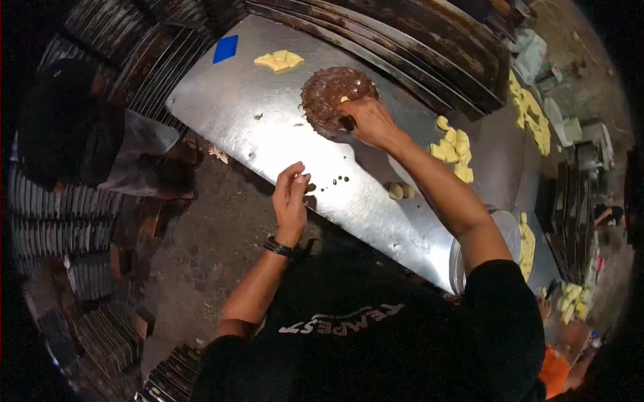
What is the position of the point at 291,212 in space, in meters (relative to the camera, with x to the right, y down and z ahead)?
(-0.056, 0.026, 0.335)

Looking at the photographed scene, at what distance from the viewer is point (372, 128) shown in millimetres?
321

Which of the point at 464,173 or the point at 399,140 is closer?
the point at 399,140

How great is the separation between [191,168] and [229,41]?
1.004 m

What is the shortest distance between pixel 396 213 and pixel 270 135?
1.201 feet

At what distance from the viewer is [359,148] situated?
48.7 cm

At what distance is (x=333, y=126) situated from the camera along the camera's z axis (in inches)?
17.16

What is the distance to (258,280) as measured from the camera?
31.2cm

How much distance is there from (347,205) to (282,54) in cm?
47.0

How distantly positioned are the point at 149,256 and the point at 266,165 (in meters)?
1.449

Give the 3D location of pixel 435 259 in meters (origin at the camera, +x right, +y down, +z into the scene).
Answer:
(0.299, 0.170, 0.489)

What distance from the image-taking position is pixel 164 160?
1.045 meters

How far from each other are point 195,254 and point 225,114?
3.606 ft

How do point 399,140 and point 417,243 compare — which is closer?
point 399,140

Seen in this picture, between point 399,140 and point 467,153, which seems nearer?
point 399,140

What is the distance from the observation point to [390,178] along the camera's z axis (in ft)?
1.578

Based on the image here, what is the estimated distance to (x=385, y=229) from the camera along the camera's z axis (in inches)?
19.11

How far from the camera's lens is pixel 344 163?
489 millimetres

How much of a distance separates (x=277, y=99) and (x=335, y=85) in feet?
0.521

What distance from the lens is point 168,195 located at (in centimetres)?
110.2

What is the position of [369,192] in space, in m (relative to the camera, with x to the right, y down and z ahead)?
(0.104, -0.011, 0.486)
